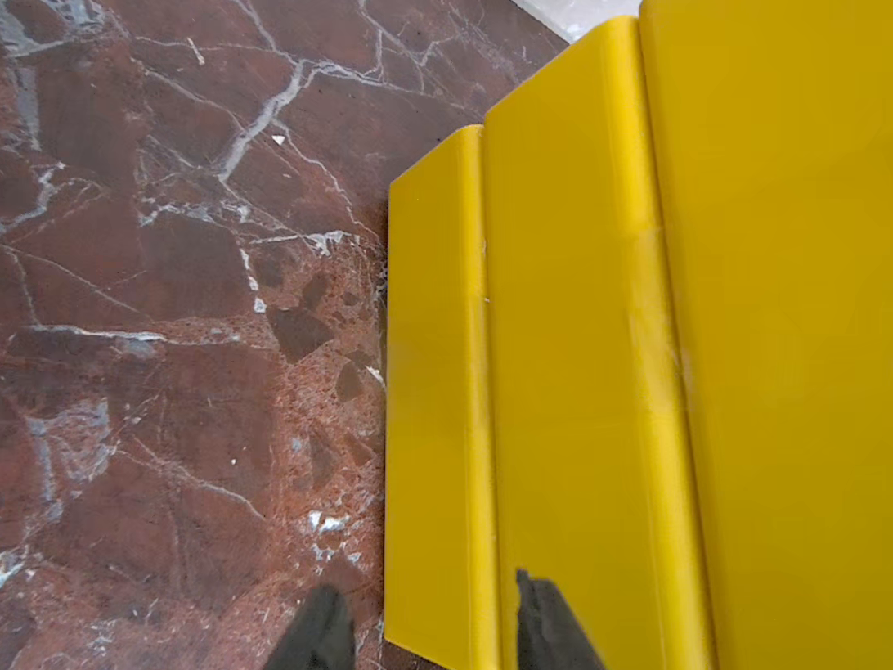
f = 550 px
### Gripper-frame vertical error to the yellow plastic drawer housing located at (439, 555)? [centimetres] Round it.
down 9 centimetres

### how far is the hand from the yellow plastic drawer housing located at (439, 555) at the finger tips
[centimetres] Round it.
12 centimetres

